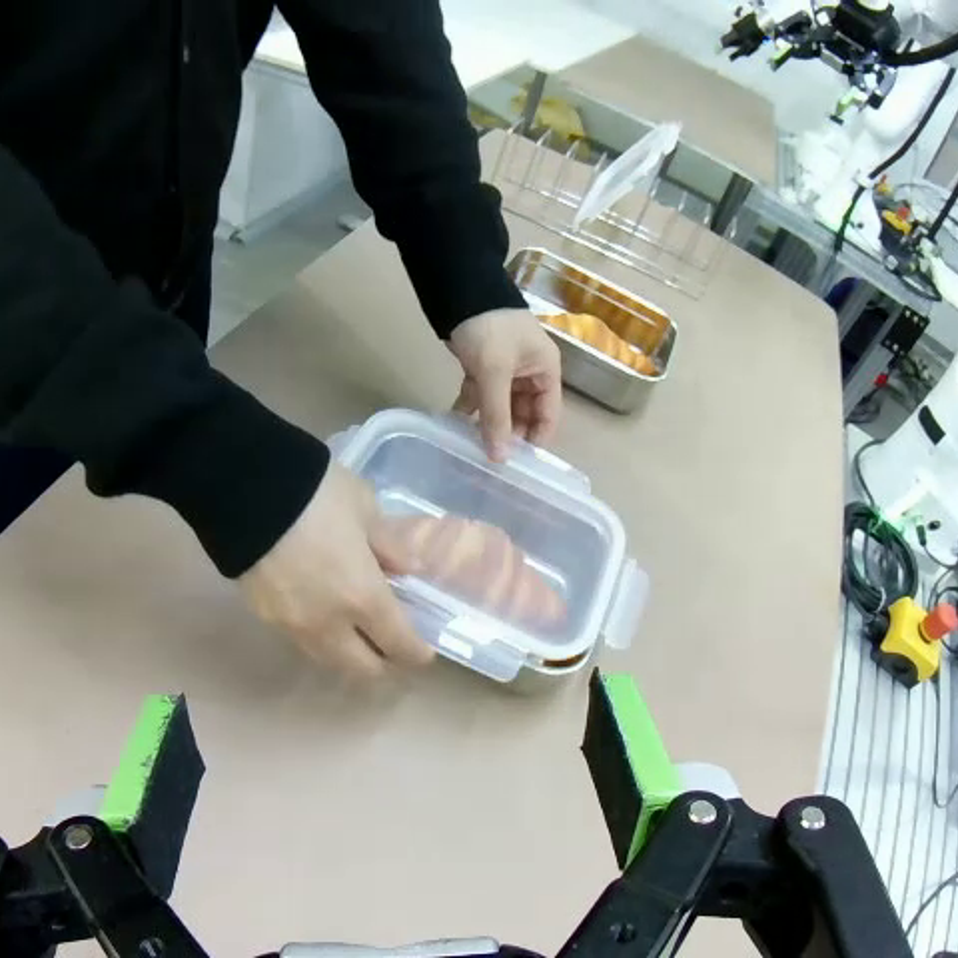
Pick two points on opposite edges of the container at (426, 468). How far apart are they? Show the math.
Physical size ~ 19.7 cm
Edge pixels: (432, 416), (572, 674)
Size in pixels = sqrt((572 - 432)**2 + (674 - 416)**2) = 294 px
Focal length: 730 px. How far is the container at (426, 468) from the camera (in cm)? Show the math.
Depth = focal length * physical size / size in pixels = 730 * 19.7 / 294 = 48.9 cm
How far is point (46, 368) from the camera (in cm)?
31.3
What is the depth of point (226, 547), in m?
0.349
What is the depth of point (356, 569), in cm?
36.2
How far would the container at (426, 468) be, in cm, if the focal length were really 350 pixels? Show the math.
Depth = focal length * physical size / size in pixels = 350 * 19.7 / 294 = 23.5 cm
